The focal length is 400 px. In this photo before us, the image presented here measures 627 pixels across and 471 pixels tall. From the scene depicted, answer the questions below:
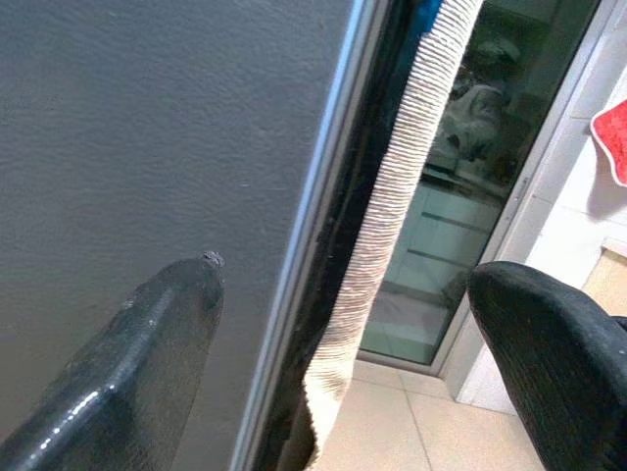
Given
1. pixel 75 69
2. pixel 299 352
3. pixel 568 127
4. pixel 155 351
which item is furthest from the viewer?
pixel 568 127

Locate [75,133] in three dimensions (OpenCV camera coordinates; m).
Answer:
(-0.074, -0.033, 0.120)

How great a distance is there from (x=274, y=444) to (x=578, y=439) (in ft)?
0.453

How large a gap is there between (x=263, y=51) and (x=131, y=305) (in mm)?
82

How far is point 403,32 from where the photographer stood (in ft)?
0.386

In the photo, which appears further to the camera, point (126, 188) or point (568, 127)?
point (568, 127)

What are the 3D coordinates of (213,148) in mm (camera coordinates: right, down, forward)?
(-33, -29, 125)

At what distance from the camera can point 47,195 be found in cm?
12.7

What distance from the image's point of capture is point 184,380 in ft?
0.250

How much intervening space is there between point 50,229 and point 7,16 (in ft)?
0.204

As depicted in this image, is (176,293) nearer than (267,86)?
Yes

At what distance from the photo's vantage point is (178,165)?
0.126m

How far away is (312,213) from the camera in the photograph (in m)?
0.136

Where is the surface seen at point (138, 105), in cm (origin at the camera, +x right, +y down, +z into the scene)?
(-5.4, -4.0, 11.8)

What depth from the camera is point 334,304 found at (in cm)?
15.3

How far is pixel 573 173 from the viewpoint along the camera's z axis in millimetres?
1161

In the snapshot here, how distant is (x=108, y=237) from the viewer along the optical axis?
0.134 m

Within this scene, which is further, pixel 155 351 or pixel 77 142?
pixel 77 142

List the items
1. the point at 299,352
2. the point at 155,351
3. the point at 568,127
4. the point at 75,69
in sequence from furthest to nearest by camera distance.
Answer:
the point at 568,127 → the point at 299,352 → the point at 75,69 → the point at 155,351

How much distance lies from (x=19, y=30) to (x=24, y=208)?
53 millimetres

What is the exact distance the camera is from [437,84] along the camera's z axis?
5.18 inches

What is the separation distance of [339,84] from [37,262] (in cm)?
11.7
